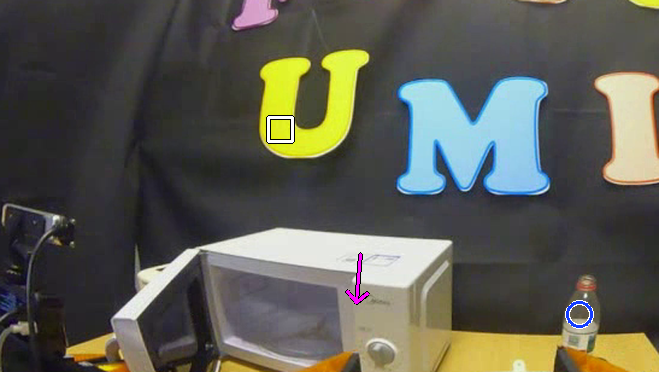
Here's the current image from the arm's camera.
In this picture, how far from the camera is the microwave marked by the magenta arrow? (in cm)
49.4
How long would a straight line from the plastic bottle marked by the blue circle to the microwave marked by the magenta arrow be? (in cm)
34.7
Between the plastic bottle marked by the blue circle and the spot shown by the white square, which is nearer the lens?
plastic bottle marked by the blue circle
